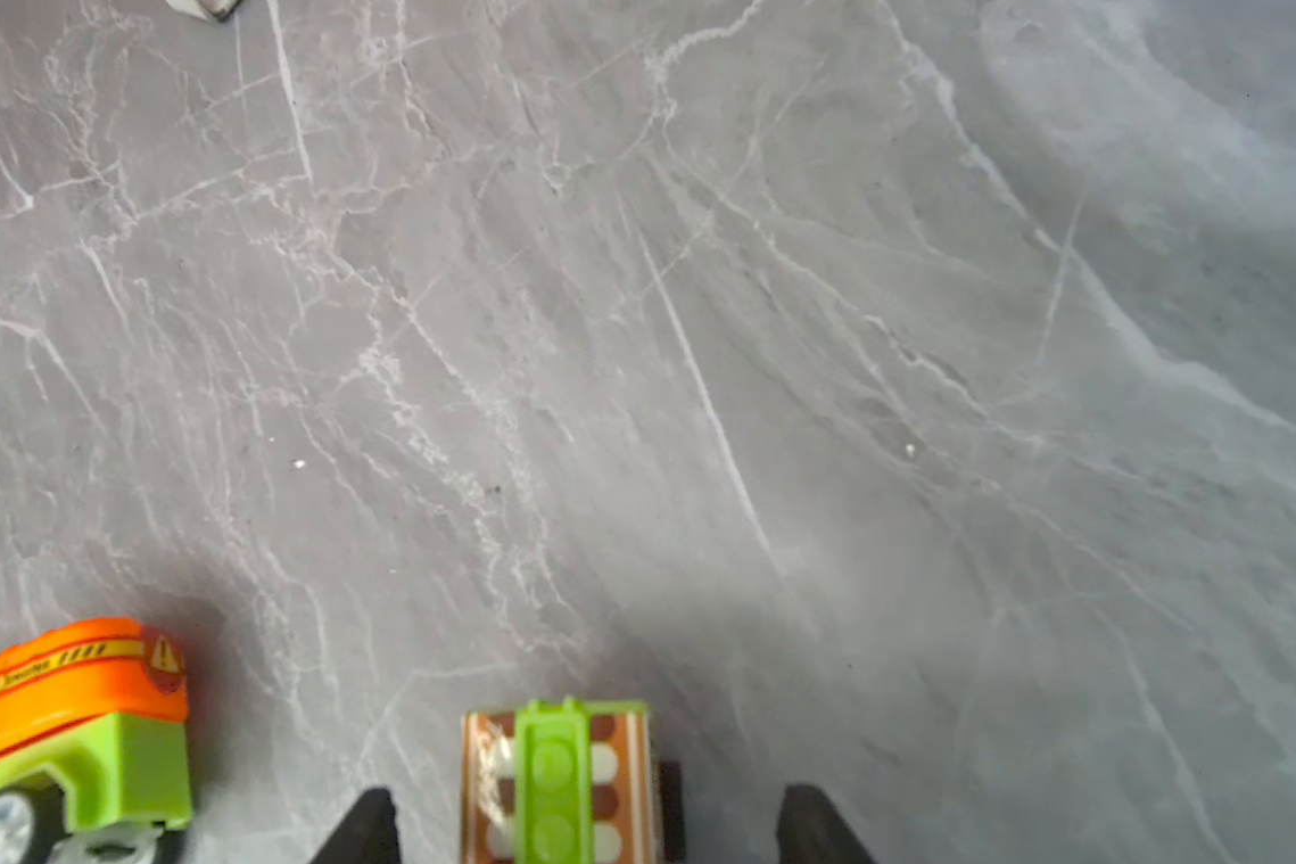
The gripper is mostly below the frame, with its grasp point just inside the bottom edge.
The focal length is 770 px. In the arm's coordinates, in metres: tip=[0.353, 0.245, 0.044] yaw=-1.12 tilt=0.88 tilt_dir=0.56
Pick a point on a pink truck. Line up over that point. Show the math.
Pink truck: at (563, 861)
Where the gripper would land: (595, 831)
Gap right in the picture ≈ -0.004 m
Gap up in the picture ≈ -0.003 m
Picture right, in the arm's axes = (cos(yaw), sin(yaw)) = (cos(-1.12), sin(-1.12)) = (0.436, -0.900)
Picture up, in the arm's axes = (-sin(yaw), cos(yaw)) = (0.900, 0.436)
Move = gap right · picture right + gap up · picture up = -0.004 · (0.436, -0.900) + (-0.003) · (0.900, 0.436) = (-0.004, 0.002) m
Target = tip + move = (0.353, 0.245) + (-0.004, 0.002) = (0.349, 0.247) m
Length of the move = √((-0.004)² + 0.002²) = 0.004 m
Lined up already (within 0.02 m)? 0.004 < 0.02, so yes
